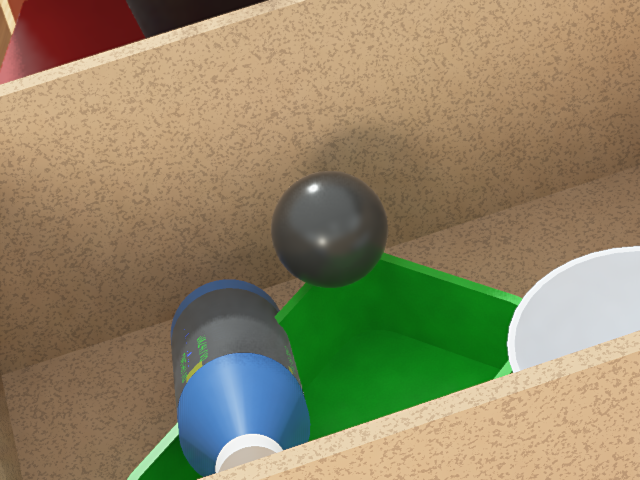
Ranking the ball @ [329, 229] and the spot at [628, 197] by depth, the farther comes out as the spot at [628, 197].
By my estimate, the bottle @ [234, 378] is 79.0 cm from the camera.
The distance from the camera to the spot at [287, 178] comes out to 94.7 cm.
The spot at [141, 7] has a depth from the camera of 107.9 cm.
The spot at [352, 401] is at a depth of 90.7 cm.
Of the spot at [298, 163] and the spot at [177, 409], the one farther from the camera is the spot at [298, 163].
